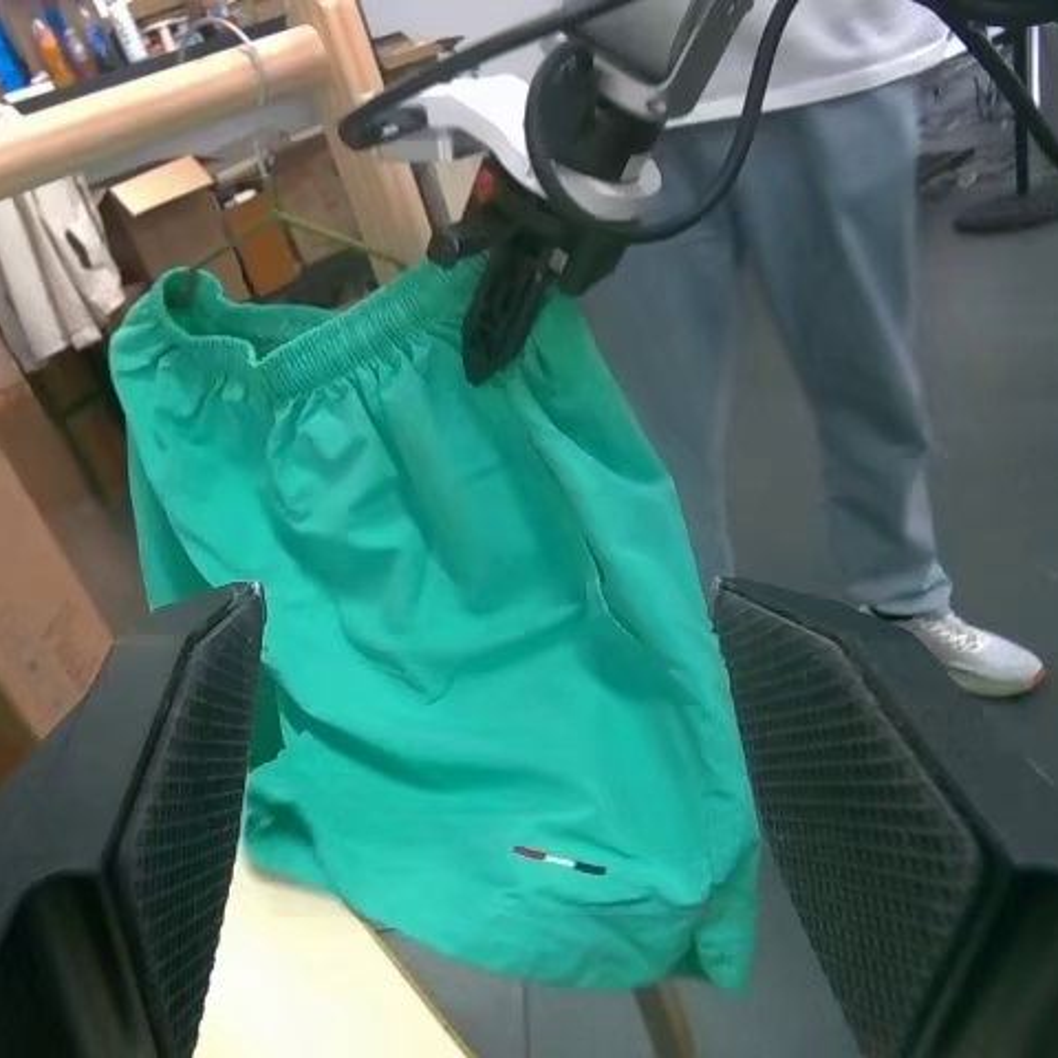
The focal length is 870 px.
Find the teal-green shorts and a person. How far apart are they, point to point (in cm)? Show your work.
Teal-green shorts: pixel (463, 642), depth ≈ 43.5 cm
Person: pixel (818, 287), depth ≈ 104.1 cm
Difference in the image plane ≈ 58.0 cm
Depth difference = 104.1 − 43.5 = 60.6 cm
Distance = √(difference in the image plane² + depth difference²) = √(58.0² + 60.6²) = 83.9 cm
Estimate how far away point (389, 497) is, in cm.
44.1
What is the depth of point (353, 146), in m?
0.331
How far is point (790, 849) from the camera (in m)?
0.089
